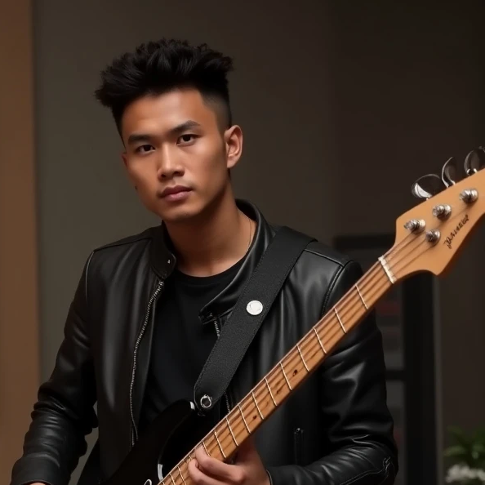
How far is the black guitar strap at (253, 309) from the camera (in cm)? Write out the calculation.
Opposite edges: (298, 232), (196, 406)
Actual size ≈ 29.2 cm
Size in the image = √((298 − 196)² + (406 − 232)²) = 202 px
Focal length ≈ 1150 px
Depth = focal length × actual size ÷ size in the image = 1150 × 29.2 ÷ 202 = 166.2 cm
